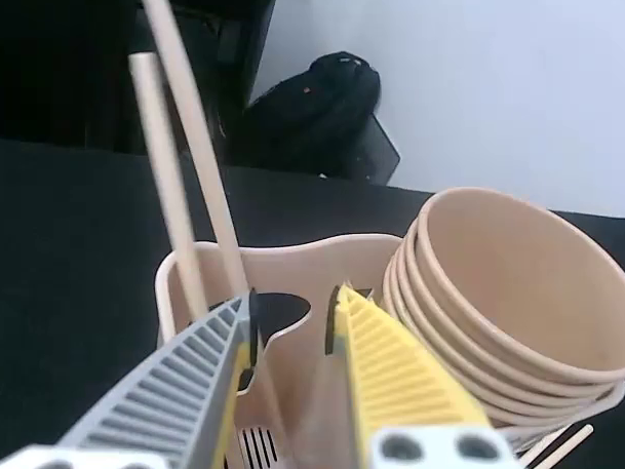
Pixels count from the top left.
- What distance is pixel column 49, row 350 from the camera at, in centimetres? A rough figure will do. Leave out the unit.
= 27
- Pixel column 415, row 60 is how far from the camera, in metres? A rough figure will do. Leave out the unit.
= 0.90
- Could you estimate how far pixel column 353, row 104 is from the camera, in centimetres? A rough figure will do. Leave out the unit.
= 102
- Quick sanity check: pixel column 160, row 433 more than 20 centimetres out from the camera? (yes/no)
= no
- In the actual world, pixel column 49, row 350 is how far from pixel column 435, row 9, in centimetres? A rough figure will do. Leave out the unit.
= 83
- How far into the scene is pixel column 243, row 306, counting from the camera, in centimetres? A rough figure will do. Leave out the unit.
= 12
